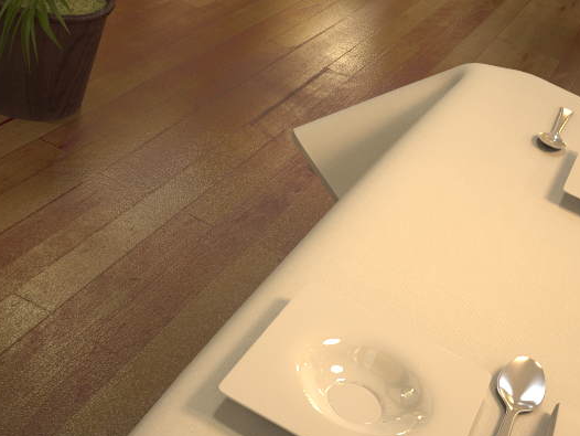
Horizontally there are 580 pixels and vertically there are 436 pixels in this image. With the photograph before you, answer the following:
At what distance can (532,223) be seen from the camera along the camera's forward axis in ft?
3.34

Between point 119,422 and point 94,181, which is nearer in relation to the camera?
point 119,422

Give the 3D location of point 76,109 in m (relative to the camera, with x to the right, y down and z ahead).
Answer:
(-0.54, -0.27, 2.47)

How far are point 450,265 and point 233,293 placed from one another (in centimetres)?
117

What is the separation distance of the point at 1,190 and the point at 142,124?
1.67 ft

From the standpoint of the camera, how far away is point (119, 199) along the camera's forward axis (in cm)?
221

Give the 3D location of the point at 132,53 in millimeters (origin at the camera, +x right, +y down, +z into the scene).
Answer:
(-459, -480, 2845)

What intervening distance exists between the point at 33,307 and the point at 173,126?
85 centimetres

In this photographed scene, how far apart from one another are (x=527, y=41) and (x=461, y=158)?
10.1 ft

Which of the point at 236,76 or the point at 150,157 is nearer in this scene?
the point at 150,157

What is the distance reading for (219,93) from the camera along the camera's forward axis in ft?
9.16

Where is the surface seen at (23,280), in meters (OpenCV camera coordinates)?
(-0.51, 0.12, 1.89)

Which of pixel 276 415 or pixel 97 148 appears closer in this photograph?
pixel 276 415

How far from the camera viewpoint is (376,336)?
0.75m

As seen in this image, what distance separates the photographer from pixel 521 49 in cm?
390

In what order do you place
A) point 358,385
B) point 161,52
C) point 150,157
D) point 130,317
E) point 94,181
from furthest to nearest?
point 161,52
point 150,157
point 94,181
point 130,317
point 358,385

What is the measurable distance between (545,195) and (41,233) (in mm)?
1233

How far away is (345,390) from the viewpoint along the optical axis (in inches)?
28.3

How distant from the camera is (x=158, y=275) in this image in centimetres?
202

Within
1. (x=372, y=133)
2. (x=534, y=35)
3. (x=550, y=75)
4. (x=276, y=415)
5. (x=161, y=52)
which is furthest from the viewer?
(x=534, y=35)

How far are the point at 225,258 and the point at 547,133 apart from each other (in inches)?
41.0

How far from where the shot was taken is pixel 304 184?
8.19 feet

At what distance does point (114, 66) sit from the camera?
8.99ft
